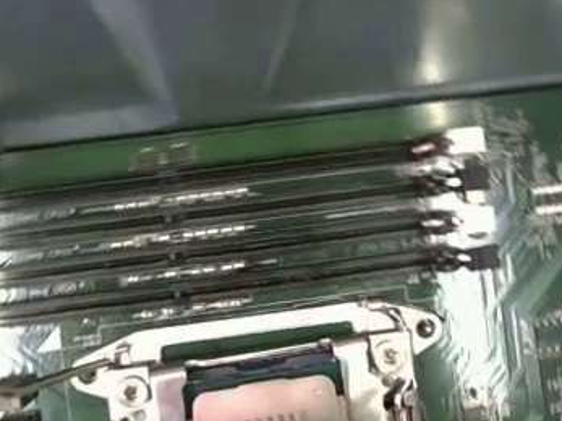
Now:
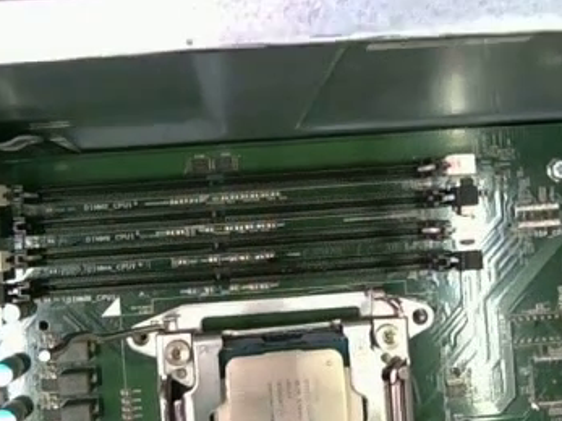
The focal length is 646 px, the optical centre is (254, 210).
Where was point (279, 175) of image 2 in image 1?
[245, 167]
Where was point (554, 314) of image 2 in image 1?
out of view
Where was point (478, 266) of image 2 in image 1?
[493, 263]
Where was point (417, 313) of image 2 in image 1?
[421, 324]
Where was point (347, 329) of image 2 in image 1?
[338, 349]
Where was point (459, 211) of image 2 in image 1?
[465, 198]
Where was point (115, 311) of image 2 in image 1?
[54, 345]
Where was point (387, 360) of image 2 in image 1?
[390, 383]
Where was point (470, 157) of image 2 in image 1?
[474, 132]
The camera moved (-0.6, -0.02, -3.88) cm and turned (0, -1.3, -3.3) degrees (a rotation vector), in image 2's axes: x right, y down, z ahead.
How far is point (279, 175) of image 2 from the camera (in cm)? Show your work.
In image 1: (245, 167)
Lens distortion: small
Without the rotation = (245, 167) rotated by (0, 1.3, 3.3) degrees = (262, 167)
Parallax in x = 262 - 279 = -17 px
Pixels from centre = 262 - 254 = 8 px
Depth = (focal length × move right - pixels from centre × move ahead) / parallax = (646 × (-0.6) - 8 × (-3.88)) / (-17) = (-387.6 - (-31.04)) / (-17) = -356.56 / (-17) = 21.0 cm
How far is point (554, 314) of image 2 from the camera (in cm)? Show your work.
In image 1: out of view, so can't triangulate
Estimated depth ≈ 22.0 cm
